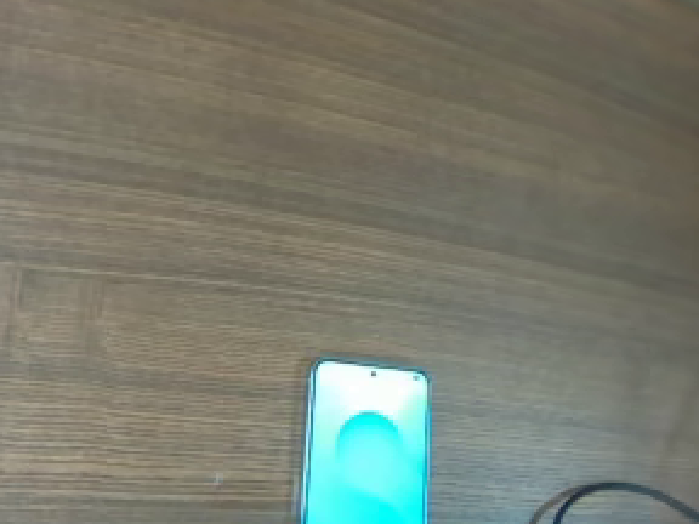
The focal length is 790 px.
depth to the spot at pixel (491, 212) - 0.491 m
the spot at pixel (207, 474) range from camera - 0.380 m
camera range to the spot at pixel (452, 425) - 0.444 m
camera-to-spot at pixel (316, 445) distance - 0.400 m
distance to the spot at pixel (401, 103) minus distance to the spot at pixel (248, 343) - 0.077 m
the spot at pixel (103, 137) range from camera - 0.399 m
